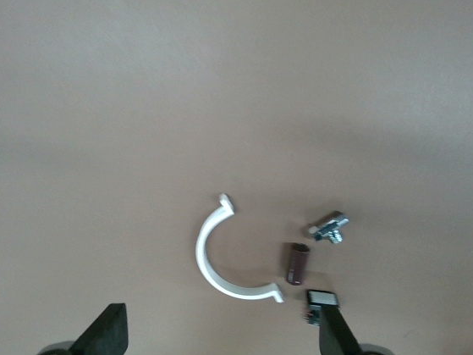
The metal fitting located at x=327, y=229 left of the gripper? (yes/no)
No
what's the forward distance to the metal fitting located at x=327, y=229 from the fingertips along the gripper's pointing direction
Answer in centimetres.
Estimated 33 centimetres.
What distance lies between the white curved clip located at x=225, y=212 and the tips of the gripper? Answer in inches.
13 inches, roughly.
